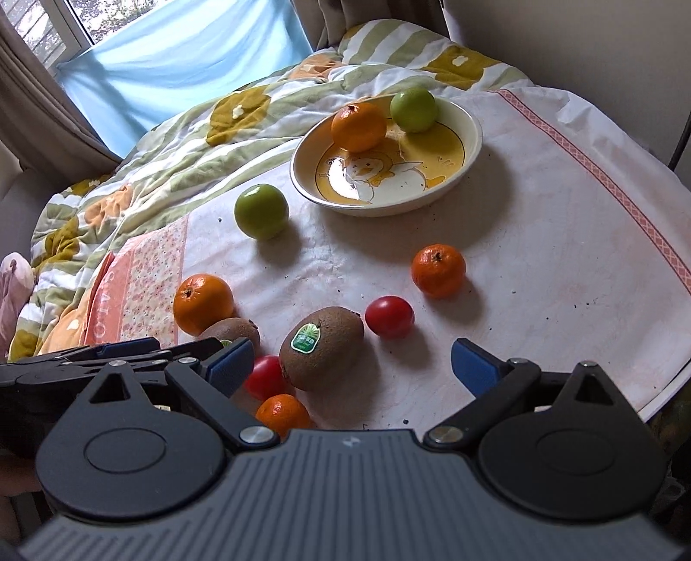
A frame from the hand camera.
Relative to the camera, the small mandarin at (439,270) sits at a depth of nine inches.
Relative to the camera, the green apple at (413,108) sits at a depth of twelve inches.
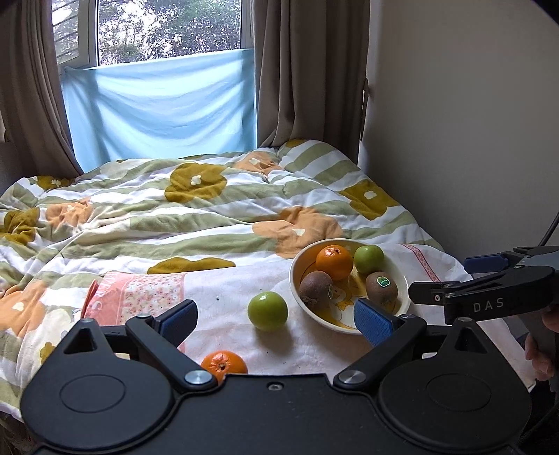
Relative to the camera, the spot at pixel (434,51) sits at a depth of twenty-eight inches.
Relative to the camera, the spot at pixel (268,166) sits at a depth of forty-eight inches.
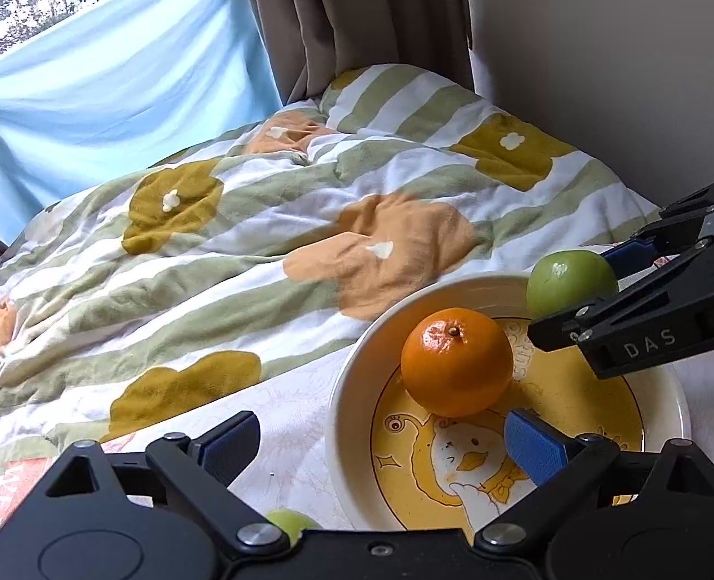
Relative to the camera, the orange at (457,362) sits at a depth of eight inches.
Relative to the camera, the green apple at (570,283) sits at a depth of eight inches.
